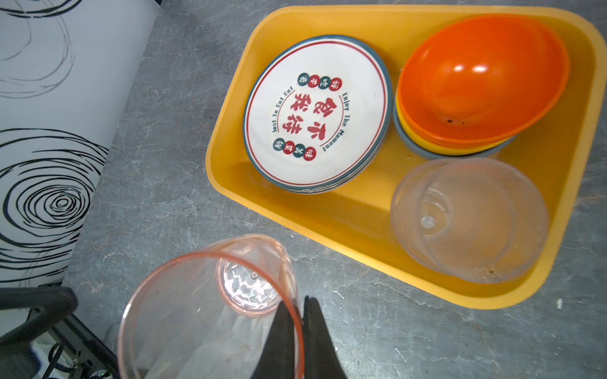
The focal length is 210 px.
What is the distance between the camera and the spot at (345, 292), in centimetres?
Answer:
about 26.5 centimetres
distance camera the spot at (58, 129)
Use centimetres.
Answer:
about 46.4 centimetres
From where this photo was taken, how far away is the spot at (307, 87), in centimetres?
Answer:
about 30.2 centimetres
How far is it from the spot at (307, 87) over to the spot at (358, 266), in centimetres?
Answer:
about 23.6 centimetres
